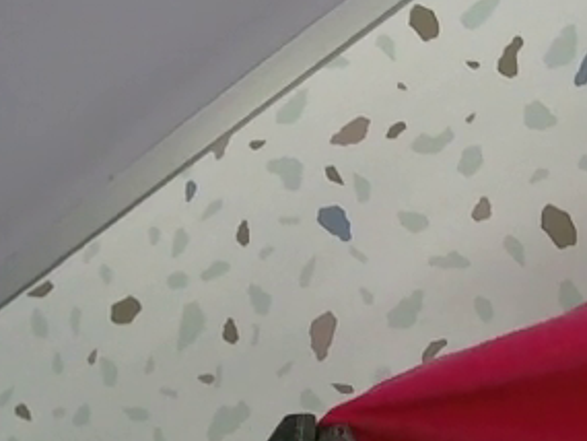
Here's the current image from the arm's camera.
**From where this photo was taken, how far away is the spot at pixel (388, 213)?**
36.9 centimetres.

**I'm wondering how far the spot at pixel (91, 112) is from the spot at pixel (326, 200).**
12.8 centimetres.

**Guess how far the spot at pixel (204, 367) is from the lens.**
39.2 centimetres.

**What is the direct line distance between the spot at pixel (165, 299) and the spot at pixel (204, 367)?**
4.3 centimetres.

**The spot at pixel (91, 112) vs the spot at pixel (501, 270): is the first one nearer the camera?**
No.

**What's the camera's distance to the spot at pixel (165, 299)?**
41.2 centimetres.

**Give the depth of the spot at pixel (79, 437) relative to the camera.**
41.6 centimetres.

